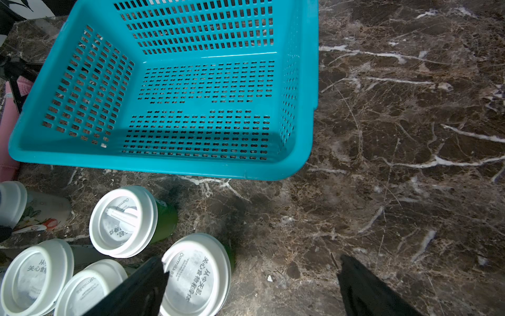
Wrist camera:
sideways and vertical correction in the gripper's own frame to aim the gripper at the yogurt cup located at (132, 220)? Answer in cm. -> The alignment correction needed for the yogurt cup located at (132, 220) in the end effector's frame is 13.1 centimeters to the left and 5.2 centimeters down.
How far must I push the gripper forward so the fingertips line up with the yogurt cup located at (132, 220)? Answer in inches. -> The yogurt cup located at (132, 220) is 3.3 inches ahead.
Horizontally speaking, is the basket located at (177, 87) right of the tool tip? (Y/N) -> N
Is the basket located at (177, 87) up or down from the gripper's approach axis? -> In the gripper's frame, the vertical direction toward the basket located at (177, 87) is up.
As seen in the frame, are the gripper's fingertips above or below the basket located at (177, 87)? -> In the frame, the gripper's fingertips are below the basket located at (177, 87).
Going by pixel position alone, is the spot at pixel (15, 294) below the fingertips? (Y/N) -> Y.
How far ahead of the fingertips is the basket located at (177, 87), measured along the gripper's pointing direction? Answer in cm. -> 28.4 centimeters forward.
